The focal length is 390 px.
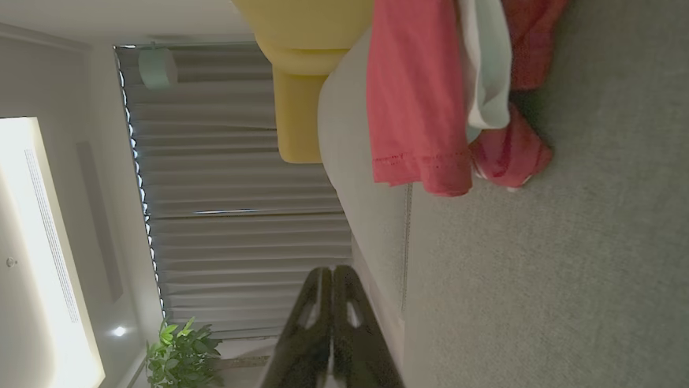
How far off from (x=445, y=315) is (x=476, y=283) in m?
0.062

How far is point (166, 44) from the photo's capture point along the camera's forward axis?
3.351 meters

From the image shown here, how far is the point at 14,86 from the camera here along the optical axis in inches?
99.82

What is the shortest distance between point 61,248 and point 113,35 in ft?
5.435

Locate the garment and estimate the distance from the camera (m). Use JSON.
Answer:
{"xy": [423, 73], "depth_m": 0.191}

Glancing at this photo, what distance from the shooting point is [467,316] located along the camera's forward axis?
252 millimetres

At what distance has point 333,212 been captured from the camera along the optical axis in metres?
3.946

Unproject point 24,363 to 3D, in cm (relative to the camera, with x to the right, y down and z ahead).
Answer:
(-221.6, 115.8, 240.4)

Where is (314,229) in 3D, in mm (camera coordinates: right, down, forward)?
(-316, 371, 3982)

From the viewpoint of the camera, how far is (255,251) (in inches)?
156.24

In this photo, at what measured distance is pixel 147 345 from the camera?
13.396 ft

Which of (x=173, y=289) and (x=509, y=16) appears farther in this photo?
(x=173, y=289)

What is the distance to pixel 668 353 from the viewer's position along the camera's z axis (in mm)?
121

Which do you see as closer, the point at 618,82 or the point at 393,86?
the point at 618,82

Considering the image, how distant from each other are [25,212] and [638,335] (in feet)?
11.134

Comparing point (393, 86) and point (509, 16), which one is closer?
point (509, 16)

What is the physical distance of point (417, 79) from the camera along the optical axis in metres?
0.194

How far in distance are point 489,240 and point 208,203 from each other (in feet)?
12.641
